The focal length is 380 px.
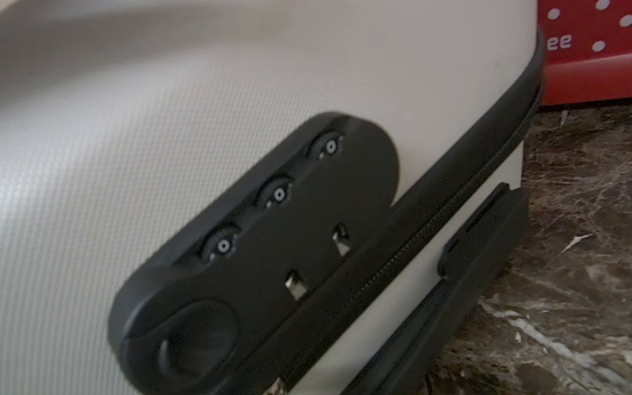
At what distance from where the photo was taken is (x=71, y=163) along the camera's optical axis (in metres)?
0.065

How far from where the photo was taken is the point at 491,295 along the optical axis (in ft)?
0.744

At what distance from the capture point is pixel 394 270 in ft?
0.394

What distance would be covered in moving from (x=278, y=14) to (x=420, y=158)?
0.059m

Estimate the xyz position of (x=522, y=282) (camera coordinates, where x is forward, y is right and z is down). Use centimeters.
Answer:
(22.7, 11.6, 4.6)

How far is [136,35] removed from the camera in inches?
2.93

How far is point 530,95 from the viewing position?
155 mm

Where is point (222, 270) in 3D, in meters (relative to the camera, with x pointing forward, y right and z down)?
(0.076, -0.020, 0.014)

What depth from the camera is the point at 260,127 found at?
85 millimetres

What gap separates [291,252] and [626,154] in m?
0.269

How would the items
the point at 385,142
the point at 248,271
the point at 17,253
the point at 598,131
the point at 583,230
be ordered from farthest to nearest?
1. the point at 598,131
2. the point at 583,230
3. the point at 385,142
4. the point at 248,271
5. the point at 17,253

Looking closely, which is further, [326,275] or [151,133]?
[326,275]

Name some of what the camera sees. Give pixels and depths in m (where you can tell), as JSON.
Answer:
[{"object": "black side handle", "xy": [481, 243]}, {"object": "black combination lock", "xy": [250, 254], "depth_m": 0.080}, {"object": "black zipper band", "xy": [456, 181]}]

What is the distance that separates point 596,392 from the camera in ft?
0.583

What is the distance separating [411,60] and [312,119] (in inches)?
1.48

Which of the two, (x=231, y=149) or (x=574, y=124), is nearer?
(x=231, y=149)

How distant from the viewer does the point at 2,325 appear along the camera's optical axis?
0.195 ft

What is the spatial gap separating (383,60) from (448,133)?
37 millimetres
